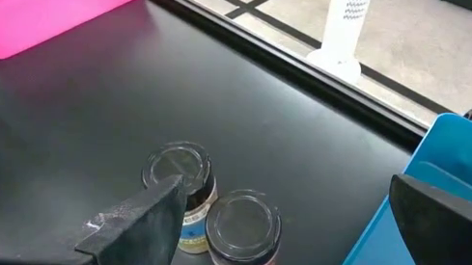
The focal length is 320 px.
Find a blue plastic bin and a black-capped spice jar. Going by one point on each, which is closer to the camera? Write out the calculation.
Blue plastic bin: at (465, 159), depth ≈ 30.6 cm
Black-capped spice jar: at (242, 223), depth ≈ 17.9 cm
Compare the depths: 17.9 < 30.6
Answer: black-capped spice jar
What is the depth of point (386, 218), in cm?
29.2
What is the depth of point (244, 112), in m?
0.368
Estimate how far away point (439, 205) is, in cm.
8.2
